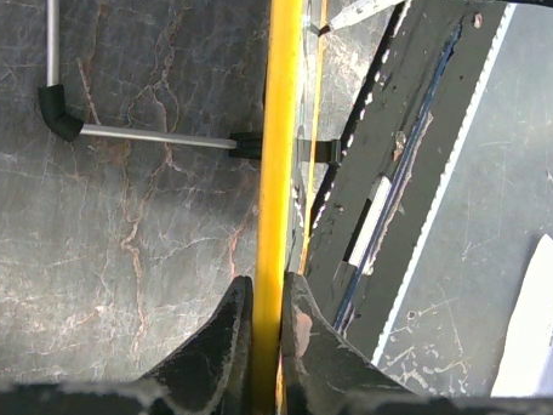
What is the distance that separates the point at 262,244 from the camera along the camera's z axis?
0.102 meters

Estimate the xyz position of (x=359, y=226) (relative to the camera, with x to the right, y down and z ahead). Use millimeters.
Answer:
(60, 14, 379)

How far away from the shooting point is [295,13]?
9.6 cm

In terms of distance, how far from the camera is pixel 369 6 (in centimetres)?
23.1

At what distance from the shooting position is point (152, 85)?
26.0 centimetres

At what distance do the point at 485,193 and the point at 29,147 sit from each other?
39.9cm

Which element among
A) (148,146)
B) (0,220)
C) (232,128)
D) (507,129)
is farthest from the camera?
(507,129)

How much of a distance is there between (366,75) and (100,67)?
0.619ft

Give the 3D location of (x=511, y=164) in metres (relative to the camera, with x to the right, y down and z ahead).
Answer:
(0.228, -0.042, 0.513)

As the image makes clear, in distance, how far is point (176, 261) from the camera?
28.5 cm

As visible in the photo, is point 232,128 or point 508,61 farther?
point 508,61

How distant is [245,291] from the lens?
0.125m

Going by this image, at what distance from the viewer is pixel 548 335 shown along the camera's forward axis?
635 millimetres

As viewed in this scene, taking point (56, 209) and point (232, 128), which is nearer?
point (56, 209)

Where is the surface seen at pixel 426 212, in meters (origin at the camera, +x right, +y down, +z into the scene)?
(0.121, 0.005, 0.427)

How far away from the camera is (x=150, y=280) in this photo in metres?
0.276

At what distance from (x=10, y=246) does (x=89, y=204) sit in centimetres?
3.9

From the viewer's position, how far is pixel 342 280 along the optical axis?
1.239ft

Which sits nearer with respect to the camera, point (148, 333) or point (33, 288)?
point (33, 288)

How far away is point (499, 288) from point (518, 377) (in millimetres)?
139

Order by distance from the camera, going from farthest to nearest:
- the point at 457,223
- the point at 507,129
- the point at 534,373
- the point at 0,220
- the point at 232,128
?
the point at 534,373 → the point at 507,129 → the point at 457,223 → the point at 232,128 → the point at 0,220

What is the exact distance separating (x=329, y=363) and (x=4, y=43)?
200 mm

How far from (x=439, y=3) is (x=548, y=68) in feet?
0.667
